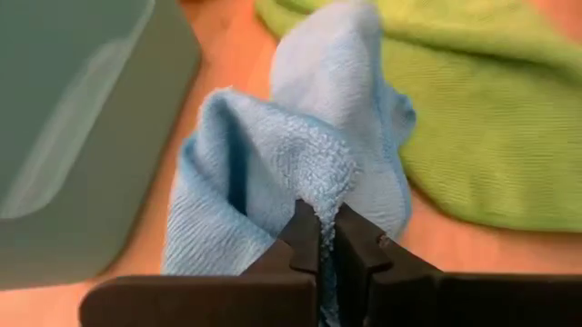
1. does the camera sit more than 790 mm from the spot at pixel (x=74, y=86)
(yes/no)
No.
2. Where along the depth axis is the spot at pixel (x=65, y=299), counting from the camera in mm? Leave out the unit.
226
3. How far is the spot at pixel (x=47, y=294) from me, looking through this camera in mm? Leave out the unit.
233
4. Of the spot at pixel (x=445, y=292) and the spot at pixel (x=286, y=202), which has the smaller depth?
spot at pixel (x=445, y=292)
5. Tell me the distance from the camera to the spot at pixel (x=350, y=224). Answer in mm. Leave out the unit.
82
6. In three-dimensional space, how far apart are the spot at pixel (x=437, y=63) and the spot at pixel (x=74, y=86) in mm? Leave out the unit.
370
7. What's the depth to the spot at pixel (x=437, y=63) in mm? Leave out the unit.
209
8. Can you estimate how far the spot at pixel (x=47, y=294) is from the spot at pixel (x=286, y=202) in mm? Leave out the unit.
246
